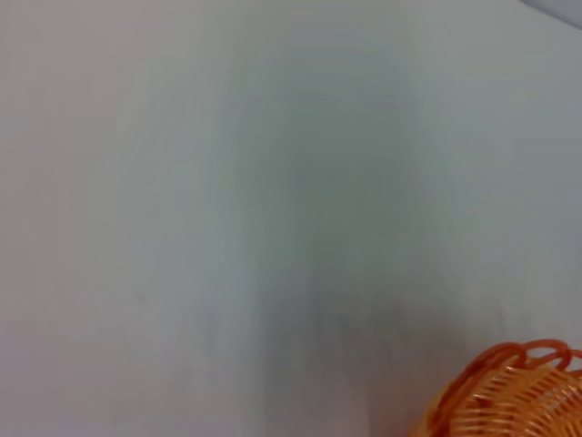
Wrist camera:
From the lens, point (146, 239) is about 22.8 cm away.
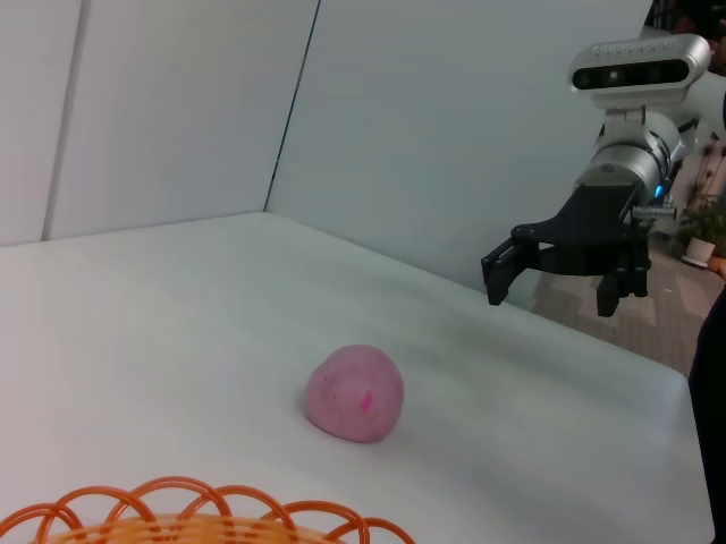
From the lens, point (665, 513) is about 49.2 cm away.
